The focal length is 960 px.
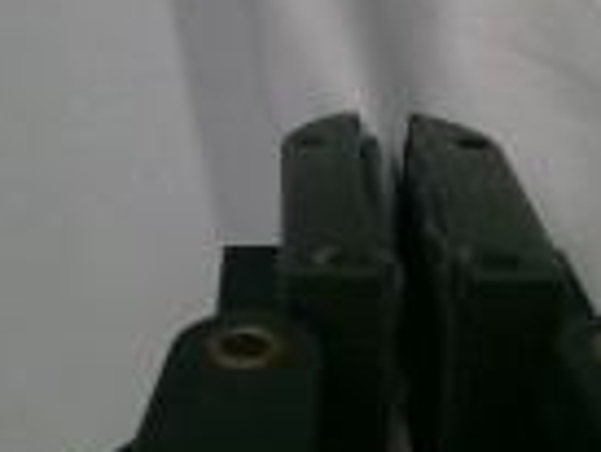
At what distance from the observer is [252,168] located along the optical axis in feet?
0.477

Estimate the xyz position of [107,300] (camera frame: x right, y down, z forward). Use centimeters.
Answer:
(-2.8, 1.1, 14.1)

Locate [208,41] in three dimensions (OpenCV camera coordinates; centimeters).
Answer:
(-1.5, -3.1, 15.7)

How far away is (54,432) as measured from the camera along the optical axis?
134mm

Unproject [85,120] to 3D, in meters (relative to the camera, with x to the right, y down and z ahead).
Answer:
(-0.035, -0.017, 0.153)

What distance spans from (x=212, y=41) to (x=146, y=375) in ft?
0.182

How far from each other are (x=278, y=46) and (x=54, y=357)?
0.055 m

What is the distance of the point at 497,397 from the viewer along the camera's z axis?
0.074m

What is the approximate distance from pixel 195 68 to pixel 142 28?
12 mm

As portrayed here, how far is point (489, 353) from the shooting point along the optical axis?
0.239ft

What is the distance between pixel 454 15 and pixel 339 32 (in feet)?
0.085

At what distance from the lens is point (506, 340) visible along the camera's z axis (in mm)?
73

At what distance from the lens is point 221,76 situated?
0.154 m

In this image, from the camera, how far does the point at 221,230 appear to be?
143mm

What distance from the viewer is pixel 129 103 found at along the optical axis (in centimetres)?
15.3

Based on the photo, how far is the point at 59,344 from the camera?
13.9 centimetres
